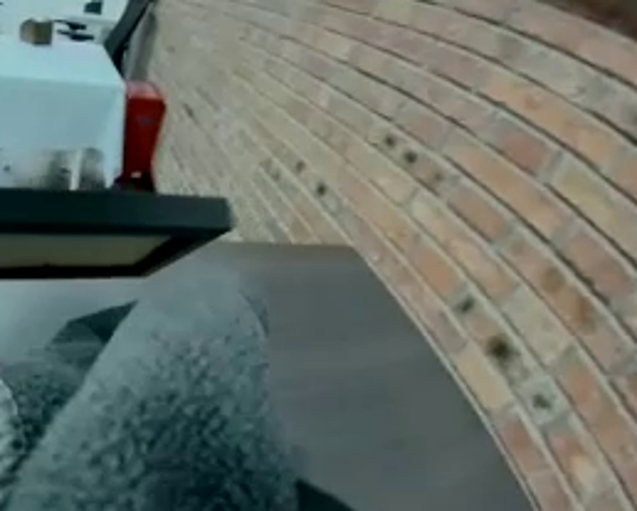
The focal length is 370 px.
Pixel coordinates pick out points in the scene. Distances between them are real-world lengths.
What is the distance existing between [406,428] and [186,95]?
166.0 cm

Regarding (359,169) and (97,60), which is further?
(97,60)

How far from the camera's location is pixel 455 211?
0.679m

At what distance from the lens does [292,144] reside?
1.015m

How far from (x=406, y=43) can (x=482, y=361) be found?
589 millimetres

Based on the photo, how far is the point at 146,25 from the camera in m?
2.242

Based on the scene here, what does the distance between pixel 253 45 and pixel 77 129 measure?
0.693 meters

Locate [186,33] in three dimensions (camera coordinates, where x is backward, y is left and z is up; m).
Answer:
(-1.648, 0.573, 1.131)

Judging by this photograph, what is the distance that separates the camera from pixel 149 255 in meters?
0.178

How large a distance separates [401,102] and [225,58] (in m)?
0.879

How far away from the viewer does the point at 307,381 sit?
0.490 meters

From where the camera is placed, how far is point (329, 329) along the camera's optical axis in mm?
591

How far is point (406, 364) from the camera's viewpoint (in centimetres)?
61.9

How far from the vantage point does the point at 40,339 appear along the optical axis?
1.065 ft

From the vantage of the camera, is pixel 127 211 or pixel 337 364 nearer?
pixel 127 211

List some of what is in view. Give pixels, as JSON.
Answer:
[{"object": "cloth", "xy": [139, 467]}]

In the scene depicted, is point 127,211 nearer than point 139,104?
Yes

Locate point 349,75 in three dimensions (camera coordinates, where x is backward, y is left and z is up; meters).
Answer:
(-0.862, -0.092, 0.407)
